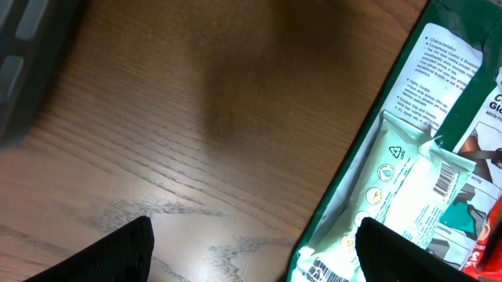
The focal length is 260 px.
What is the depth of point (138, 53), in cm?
18.3
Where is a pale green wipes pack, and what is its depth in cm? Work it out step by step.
Position in the image: (413, 175)
Endpoints: (354, 189), (434, 230)
Apparent size = √((434 − 354)² + (230 − 189)²) = 90 px
Actual size ≈ 6.9 cm
Distance from the camera = focal length × actual size / apparent size = 260 × 6.9 / 90 = 19.9 cm
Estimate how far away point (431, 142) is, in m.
0.193
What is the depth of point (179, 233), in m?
0.203
